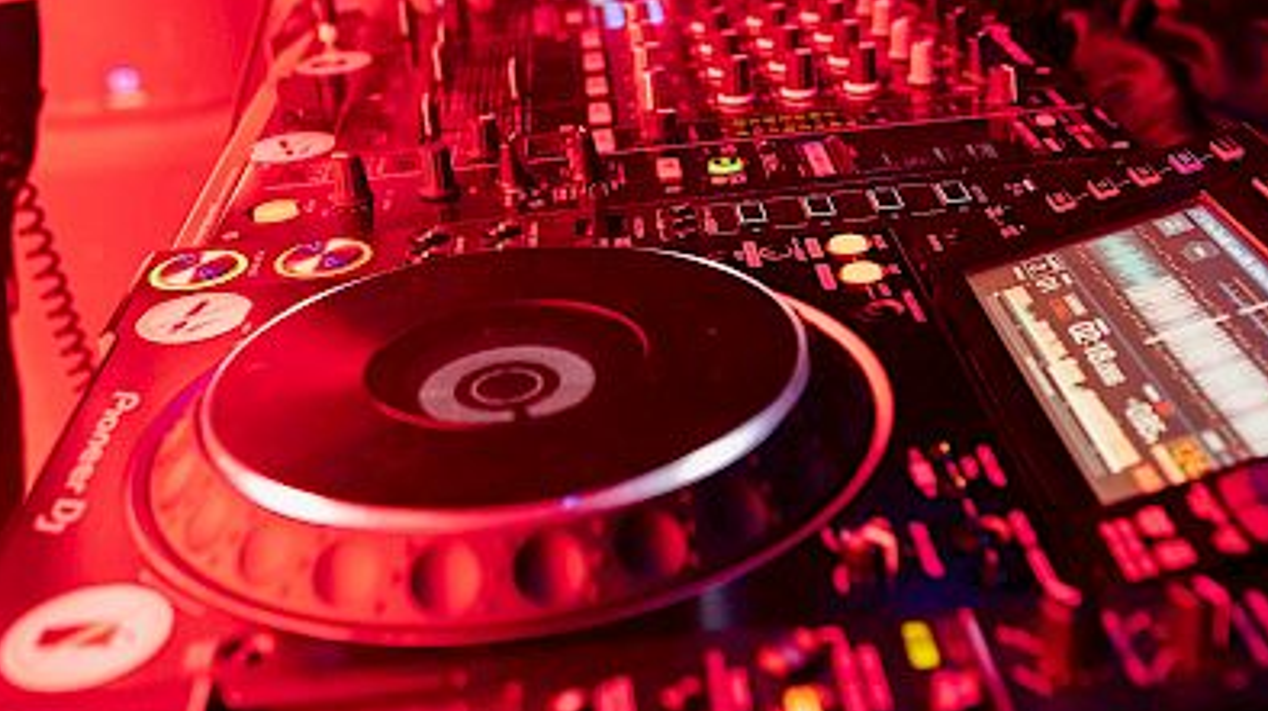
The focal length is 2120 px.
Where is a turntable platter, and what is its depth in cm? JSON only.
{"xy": [506, 448], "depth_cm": 59.4}
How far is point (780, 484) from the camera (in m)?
0.595
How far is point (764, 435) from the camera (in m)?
0.599
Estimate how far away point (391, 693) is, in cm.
55.5
